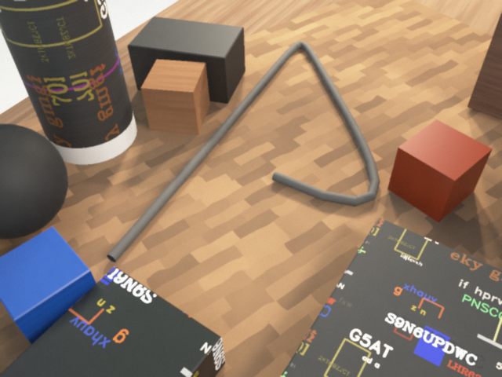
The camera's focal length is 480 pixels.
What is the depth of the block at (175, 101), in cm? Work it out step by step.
Physical span ≈ 5.3 cm
Opposite edges: (173, 131), (178, 60)
Apparent span = √((178 - 173)² + (131 - 60)²) = 71 px
Depth = focal length × physical span / apparent span = 480 × 5.3 / 71 = 35.8 cm
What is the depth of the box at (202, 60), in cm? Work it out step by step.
Physical span ≈ 9.4 cm
Opposite edges: (129, 52), (245, 66)
Apparent span = √((245 - 129)² + (66 - 52)²) = 117 px
Depth = focal length × physical span / apparent span = 480 × 9.4 / 117 = 38.6 cm
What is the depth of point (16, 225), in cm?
26.3
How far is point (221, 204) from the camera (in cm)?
31.0
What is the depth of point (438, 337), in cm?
22.2
